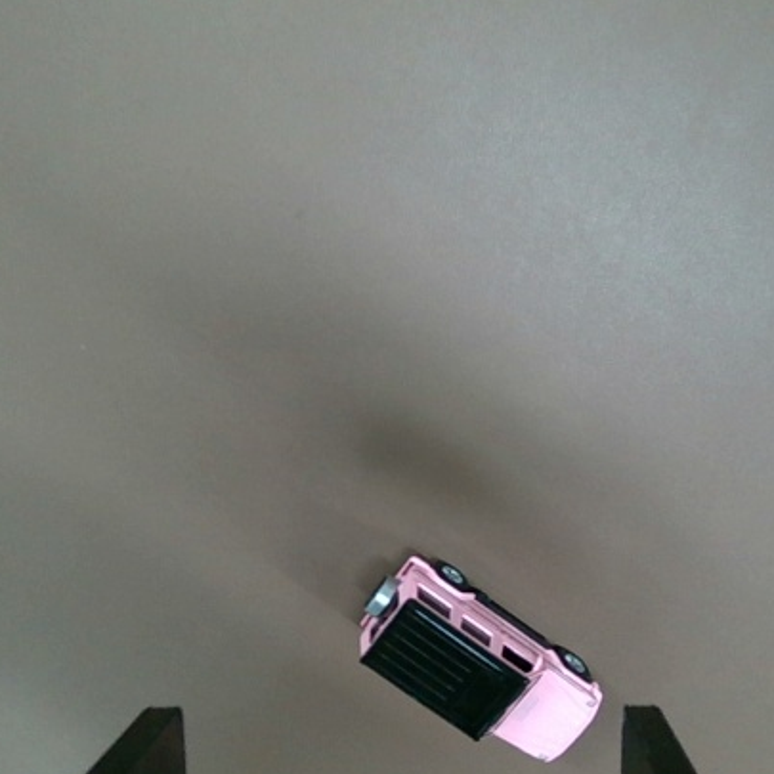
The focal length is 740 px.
The pink jeep toy — how far ahead of the fingertips along the approach axis?
A. 12 cm
B. 17 cm
B
